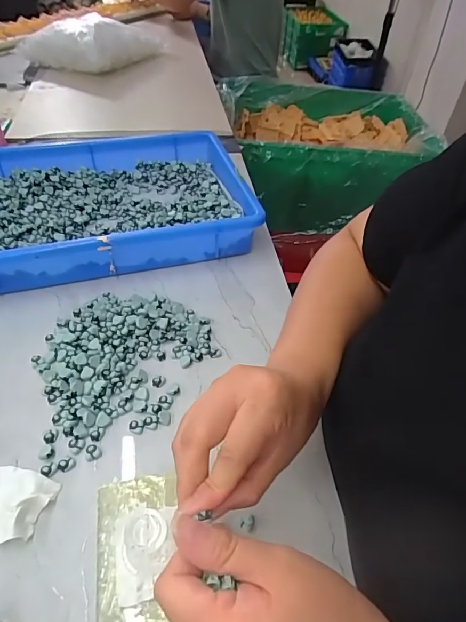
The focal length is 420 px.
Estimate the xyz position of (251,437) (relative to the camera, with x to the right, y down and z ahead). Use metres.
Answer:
(0.010, 0.068, 0.227)

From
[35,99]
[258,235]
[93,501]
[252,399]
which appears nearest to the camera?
[252,399]

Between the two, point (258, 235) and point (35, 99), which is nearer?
point (258, 235)

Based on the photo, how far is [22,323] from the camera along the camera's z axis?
17.51 inches

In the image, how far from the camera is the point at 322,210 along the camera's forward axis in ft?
3.34

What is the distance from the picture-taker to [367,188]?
966 millimetres

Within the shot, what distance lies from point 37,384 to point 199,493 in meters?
0.23

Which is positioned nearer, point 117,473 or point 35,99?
point 117,473

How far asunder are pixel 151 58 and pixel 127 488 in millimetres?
1133

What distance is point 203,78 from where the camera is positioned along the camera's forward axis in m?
1.19

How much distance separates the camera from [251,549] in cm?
20.7

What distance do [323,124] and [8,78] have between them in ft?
2.64

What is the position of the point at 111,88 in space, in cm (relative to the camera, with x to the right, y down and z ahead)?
(-30.3, -55.3, 103.0)

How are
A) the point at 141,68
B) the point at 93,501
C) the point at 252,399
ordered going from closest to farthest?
1. the point at 252,399
2. the point at 93,501
3. the point at 141,68

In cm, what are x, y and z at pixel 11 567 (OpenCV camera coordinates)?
(-15.0, 17.4, 29.1)

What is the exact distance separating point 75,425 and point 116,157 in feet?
1.37

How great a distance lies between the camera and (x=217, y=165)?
0.61 meters

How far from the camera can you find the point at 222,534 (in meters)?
0.21

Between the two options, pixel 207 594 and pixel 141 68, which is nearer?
pixel 207 594

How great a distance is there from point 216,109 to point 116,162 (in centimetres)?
67.0

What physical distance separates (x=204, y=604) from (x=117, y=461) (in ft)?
0.58

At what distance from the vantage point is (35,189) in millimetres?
571

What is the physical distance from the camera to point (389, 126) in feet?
3.82
